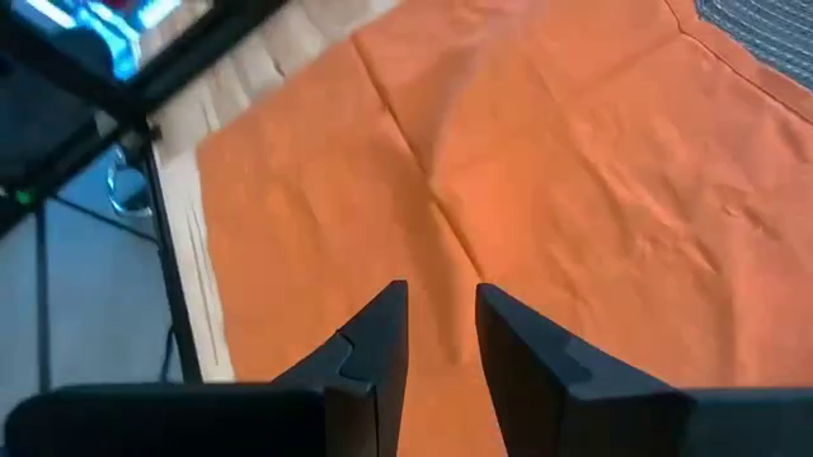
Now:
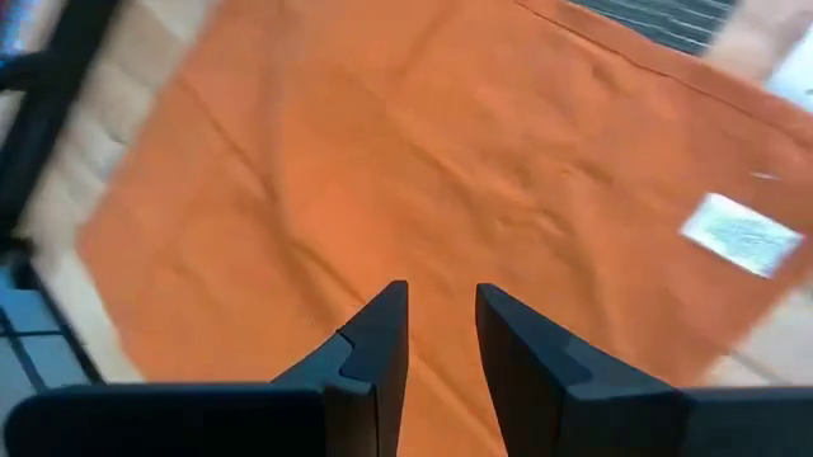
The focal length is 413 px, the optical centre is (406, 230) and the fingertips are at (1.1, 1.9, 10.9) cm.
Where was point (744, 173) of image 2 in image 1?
out of view
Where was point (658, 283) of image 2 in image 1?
[804, 343]
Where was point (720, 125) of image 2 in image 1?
out of view
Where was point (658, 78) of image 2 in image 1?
out of view
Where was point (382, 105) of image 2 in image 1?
[560, 110]
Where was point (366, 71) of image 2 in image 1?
[553, 78]
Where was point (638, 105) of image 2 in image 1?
out of view
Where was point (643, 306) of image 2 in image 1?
[784, 358]
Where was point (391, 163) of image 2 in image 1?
[551, 161]
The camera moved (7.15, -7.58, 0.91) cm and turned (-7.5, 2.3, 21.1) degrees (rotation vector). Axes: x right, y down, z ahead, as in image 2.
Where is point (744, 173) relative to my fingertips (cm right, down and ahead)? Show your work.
In image 1: out of view, so can't triangulate
Depth ~ 20.5 cm
Right of the camera ~ 17.0 cm
Down from the camera ~ -2.9 cm
From the fingertips = (right, down, depth) - fingertips = (17.0, -2.9, 20.5) - (1.1, 1.9, 10.9) = (15.9, -4.8, 9.6) cm
Between the fingers? no
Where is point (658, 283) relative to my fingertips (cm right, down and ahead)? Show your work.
In image 1: (804, 343)
Lens distortion: small
With the camera's turn undone = (804, 343) rotated by (7.5, -2.3, -21.1) degrees = (776, 145)
Parallax in y = 145 - 283 = -138 px
Pixels from centre = 145 - 230 = -85 px
Depth = (focal length * move down - pixels from centre * move ahead) / parallax = (413 * (-7.58) - (-85) * 0.91) / (-138) = (-3130.54 - (-77.35)) / (-138) = -3053.19 / (-138) = 22.1 cm
Right of the camera = (x - centre x) * depth / focal length = (658 - 406) * 22.1 / 413 = 13.5 cm
Down from the camera = (y - centre y) * depth / focal length = (283 - 230) * 22.1 / 413 = 2.8 cm
From the fingertips = (right, down, depth) - fingertips = (13.5, 2.8, 22.1) - (1.1, 1.9, 10.9) = (12.4, 0.9, 11.2) cm
Between the fingers? no
